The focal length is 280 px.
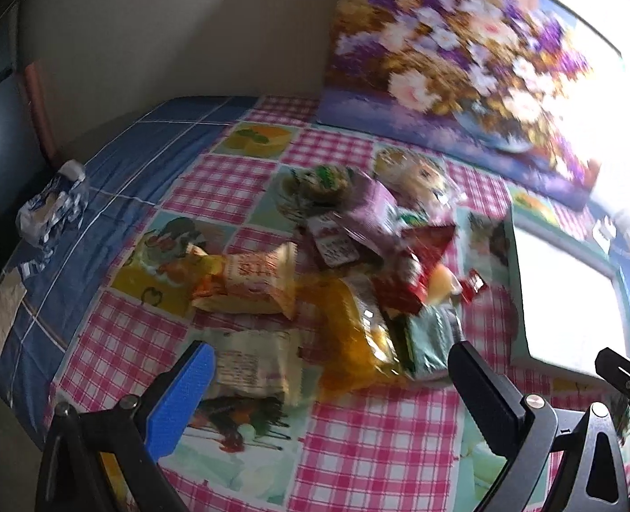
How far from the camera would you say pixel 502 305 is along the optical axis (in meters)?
0.248

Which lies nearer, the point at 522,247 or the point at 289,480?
the point at 289,480

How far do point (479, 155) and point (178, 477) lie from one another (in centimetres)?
59.4

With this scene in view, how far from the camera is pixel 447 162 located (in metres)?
0.411

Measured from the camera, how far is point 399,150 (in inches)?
16.39

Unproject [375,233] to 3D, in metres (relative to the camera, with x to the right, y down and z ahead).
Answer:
(0.055, -0.021, 0.245)

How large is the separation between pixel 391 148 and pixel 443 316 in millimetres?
310

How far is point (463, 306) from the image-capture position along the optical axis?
24.7cm

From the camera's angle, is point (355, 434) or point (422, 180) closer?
point (355, 434)

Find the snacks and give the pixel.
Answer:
(332, 270)

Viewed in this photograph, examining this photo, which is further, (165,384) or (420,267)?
(420,267)

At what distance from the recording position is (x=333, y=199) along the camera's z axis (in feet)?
1.049

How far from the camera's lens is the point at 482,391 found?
69 mm

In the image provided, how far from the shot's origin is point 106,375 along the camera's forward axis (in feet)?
0.601

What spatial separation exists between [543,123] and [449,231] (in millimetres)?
394

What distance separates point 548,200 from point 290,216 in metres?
0.495

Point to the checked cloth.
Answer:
(376, 449)

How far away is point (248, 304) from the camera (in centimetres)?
22.1

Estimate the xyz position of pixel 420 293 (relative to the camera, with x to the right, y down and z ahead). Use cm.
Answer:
(7.7, 2.8, 19.1)
